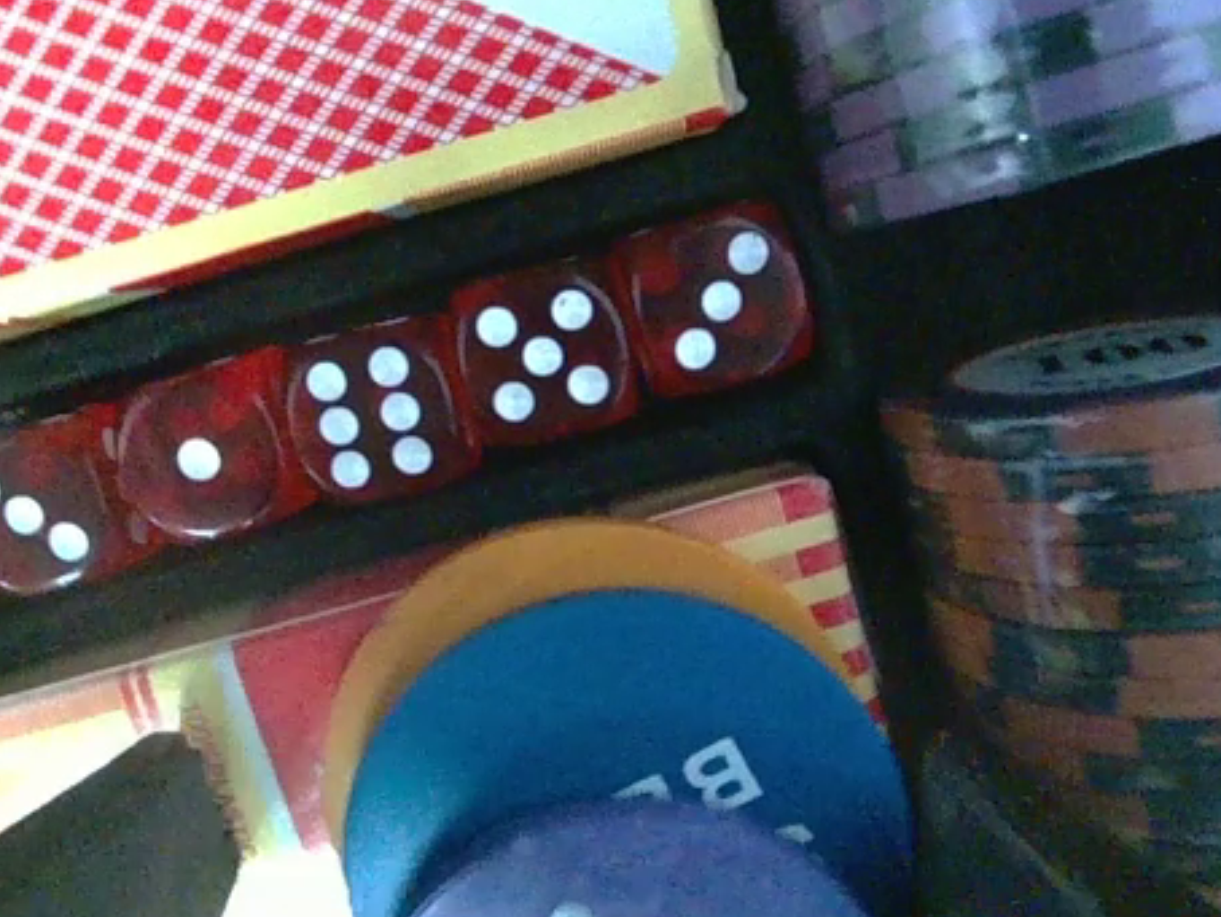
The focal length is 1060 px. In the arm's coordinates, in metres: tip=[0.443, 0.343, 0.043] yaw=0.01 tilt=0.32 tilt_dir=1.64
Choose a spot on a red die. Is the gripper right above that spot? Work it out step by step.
Red die: pixel (716, 299)
Spot straight below the gripper: (559, 785)
Error right in the picture ≈ 0.013 m
Error up in the picture ≈ 0.044 m
Picture right, in the arm's axes = (cos(yaw), sin(yaw)) = (cos(0.01), sin(0.01)) = (1.000, 0.010)
Picture up, in the arm's axes = (-sin(yaw), cos(yaw)) = (-0.010, 1.000)
Move = error right · picture right + error up · picture up = 0.013 · (1.000, 0.010) + 0.044 · (-0.010, 1.000) = (0.013, 0.044) m
Goal = tip + move = (0.443, 0.343) + (0.013, 0.044) = (0.456, 0.387) m
Distance to move = √(0.013² + 0.044²) = 0.046 m
Lined up (within 0.02 m)? 0.046 ≥ 0.02, so no
